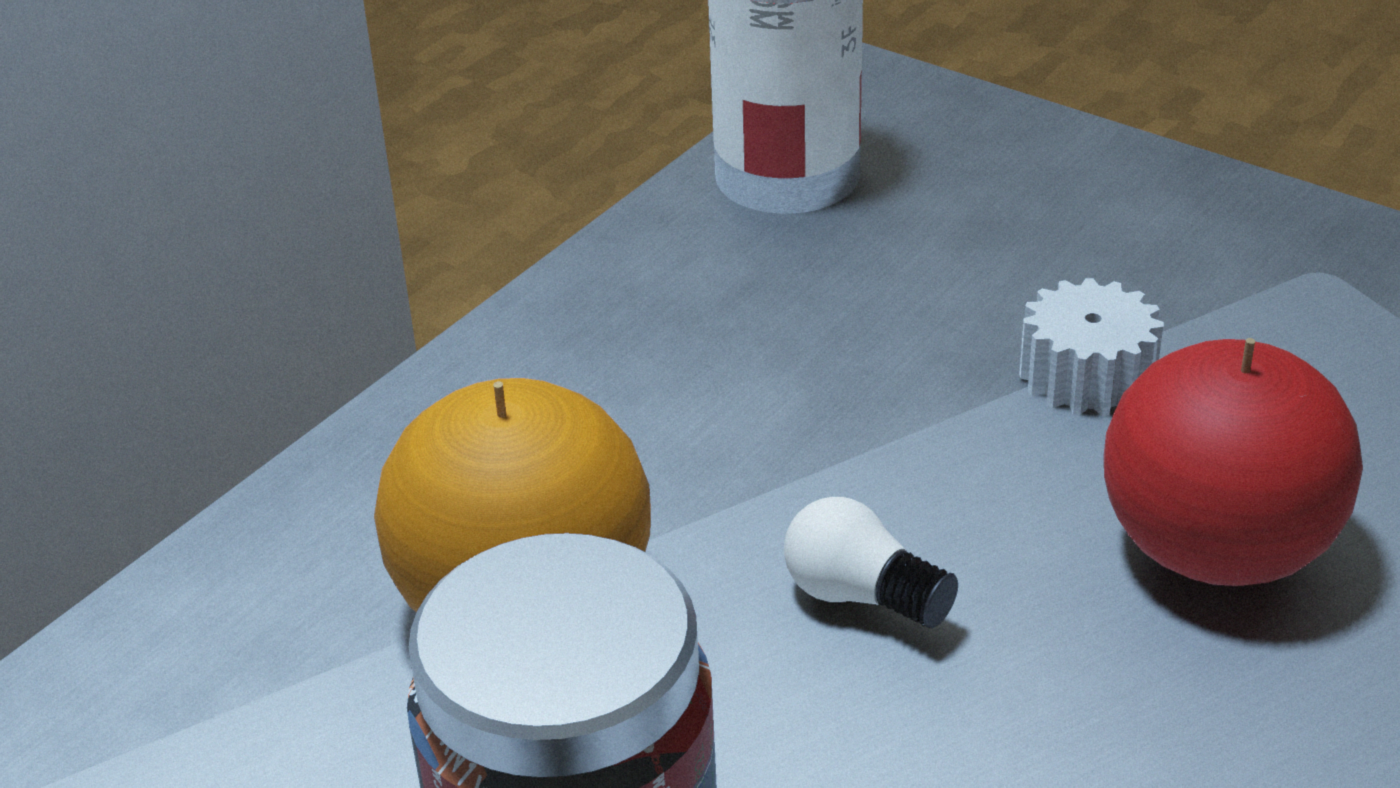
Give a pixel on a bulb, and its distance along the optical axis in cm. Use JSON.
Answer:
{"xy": [863, 563], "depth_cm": 56.8}

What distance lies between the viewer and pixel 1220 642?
1.871 ft

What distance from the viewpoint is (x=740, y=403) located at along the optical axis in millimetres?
662

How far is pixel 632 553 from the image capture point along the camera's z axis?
45.0cm

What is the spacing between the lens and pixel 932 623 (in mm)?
565

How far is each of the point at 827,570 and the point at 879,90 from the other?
0.297 metres

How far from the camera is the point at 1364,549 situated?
597mm

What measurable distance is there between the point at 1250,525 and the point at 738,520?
15.0cm

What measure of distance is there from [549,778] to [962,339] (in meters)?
0.304

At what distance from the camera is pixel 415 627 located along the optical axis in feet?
1.428

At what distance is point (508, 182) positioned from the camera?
2.146 meters

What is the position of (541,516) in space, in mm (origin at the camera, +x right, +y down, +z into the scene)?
(-41, 32, 534)

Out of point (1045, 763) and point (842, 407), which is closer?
point (1045, 763)

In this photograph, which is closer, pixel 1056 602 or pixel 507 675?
pixel 507 675

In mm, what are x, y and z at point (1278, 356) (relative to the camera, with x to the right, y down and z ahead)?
(158, -10, 567)

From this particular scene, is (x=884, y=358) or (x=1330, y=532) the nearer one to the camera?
(x=1330, y=532)

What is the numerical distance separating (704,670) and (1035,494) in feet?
0.665

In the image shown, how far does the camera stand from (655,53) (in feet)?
7.704
